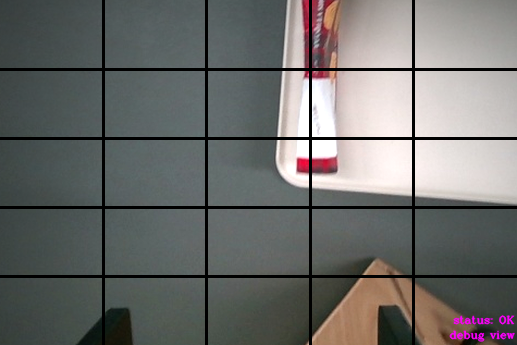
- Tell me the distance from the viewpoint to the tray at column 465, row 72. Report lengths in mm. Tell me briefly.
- 475 millimeters or so.
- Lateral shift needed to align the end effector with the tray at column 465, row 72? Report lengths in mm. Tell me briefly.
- Looks like 220 millimeters right.
